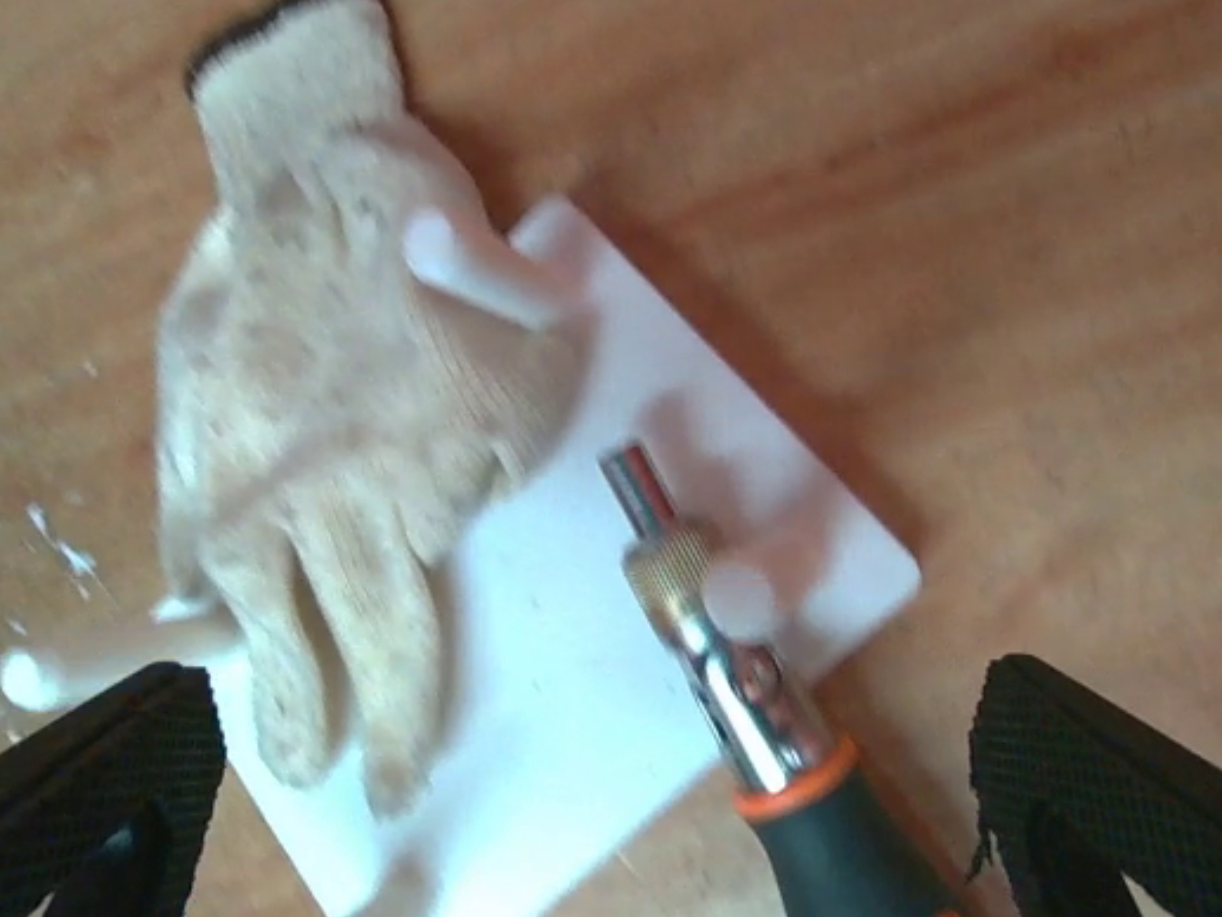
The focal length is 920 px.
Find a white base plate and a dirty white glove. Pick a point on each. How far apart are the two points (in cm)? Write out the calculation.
White base plate: pixel (577, 733), depth ≈ 20.2 cm
Dirty white glove: pixel (346, 412), depth ≈ 20.8 cm
Gap in the image plane ≈ 8.8 cm
Depth gap = 20.8 − 20.2 = 0.6 cm
Straight-line distance = √(gap in the image plane² + depth gap²) = √(8.8² + 0.6²) = 8.8 cm
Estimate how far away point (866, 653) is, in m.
0.200
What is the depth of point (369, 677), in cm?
21.7
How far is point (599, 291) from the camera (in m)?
0.212
